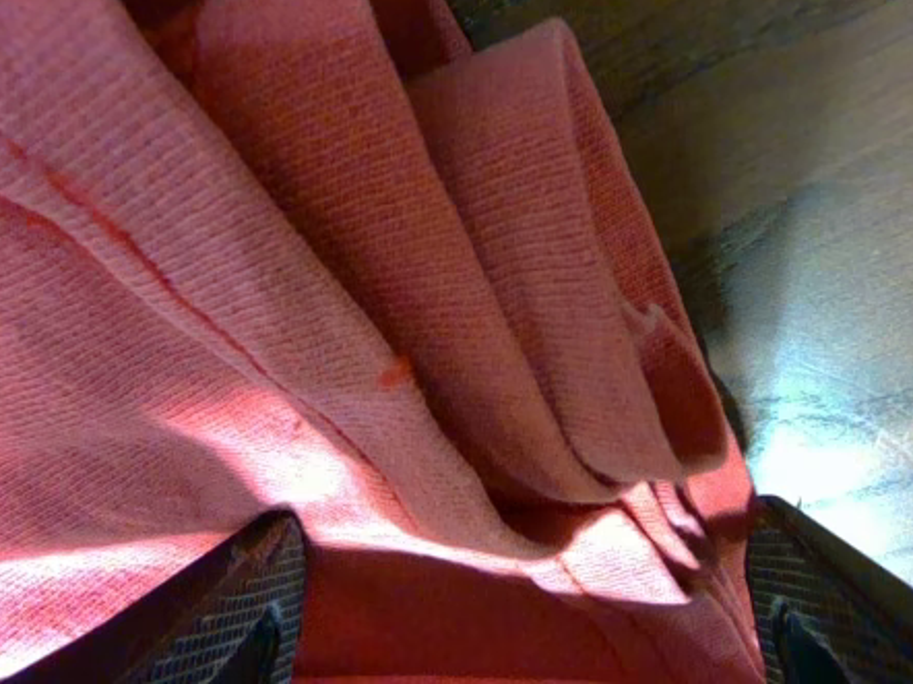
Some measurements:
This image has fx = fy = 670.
- Depth estimate for the fabric @ 267,280, please. Use centimeters. Use a full sentence.
- The scene depth at the fabric @ 267,280 is 5.9cm.
- Test item: indicate whether the fabric @ 267,280 is located left or right of the gripper. Use a full sentence.
- From the hand's current position, the fabric @ 267,280 is to the left.
- In the gripper's own frame, what's the up/down move from the current aim to the fabric @ 267,280 (centimeters)? Use a full sentence.
- In the end effector's frame, the fabric @ 267,280's up/down displacement from the approach line is 4.9cm up.
